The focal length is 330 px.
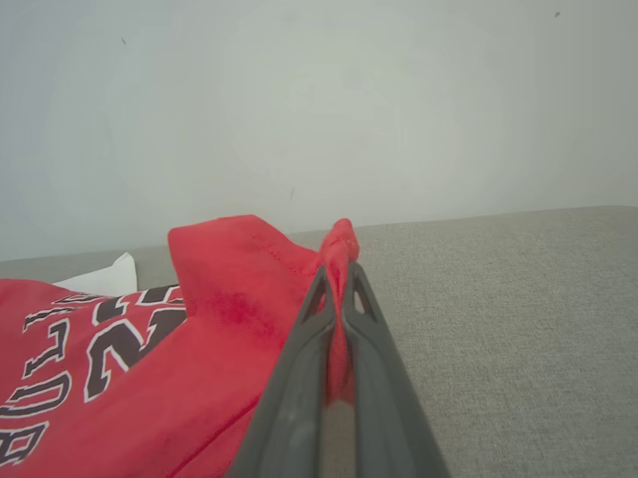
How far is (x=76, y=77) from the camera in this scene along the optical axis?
524 mm

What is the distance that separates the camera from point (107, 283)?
36.4 cm

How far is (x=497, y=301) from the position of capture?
0.227 m

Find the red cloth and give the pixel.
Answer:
(239, 298)

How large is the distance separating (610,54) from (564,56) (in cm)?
5.9

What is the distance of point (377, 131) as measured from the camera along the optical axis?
1.585 feet

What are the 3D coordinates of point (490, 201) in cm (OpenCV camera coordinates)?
(27.6, -6.1, 49.7)

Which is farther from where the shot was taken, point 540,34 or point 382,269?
point 540,34

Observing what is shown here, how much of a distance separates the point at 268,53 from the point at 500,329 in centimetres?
45.0

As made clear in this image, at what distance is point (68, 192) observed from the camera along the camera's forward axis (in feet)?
2.021

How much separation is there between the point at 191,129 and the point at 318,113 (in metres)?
0.198

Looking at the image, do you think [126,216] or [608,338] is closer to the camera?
[608,338]

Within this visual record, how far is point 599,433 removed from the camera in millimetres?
135

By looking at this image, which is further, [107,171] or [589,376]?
[107,171]

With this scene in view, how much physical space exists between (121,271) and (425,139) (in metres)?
0.432

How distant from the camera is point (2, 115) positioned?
572mm

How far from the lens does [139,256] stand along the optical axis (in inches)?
16.72

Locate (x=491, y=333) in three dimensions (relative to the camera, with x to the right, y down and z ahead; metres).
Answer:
(0.116, 0.063, 0.201)
